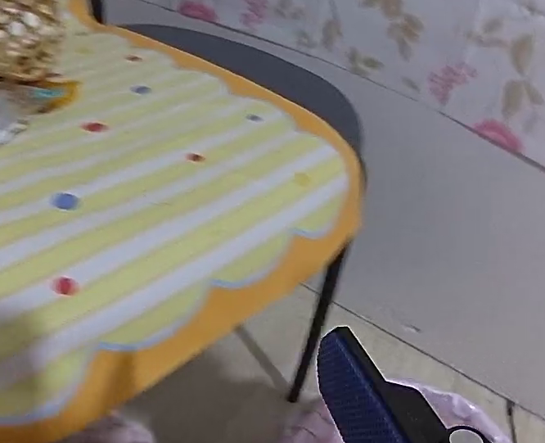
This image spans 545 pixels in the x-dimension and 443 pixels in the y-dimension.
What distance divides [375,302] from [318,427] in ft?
1.628

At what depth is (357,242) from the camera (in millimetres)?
843

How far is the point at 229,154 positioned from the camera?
352mm

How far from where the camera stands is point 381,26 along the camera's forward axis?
65.1cm

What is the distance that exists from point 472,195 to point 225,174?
19.67 inches

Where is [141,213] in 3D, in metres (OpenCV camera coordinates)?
(-0.074, -0.005, 0.282)

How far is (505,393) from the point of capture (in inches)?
32.86

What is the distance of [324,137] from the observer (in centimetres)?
39.8

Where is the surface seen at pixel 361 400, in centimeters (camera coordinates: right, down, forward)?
(1.9, 3.6, 9.7)

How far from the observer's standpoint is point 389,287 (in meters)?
0.858

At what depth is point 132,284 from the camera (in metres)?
0.249

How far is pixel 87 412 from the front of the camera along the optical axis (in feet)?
0.734

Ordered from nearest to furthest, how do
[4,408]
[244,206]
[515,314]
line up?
[4,408] → [244,206] → [515,314]

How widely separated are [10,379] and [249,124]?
10.31 inches

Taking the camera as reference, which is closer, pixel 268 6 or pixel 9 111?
pixel 9 111

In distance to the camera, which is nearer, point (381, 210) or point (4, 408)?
point (4, 408)

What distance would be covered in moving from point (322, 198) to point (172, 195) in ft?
0.374
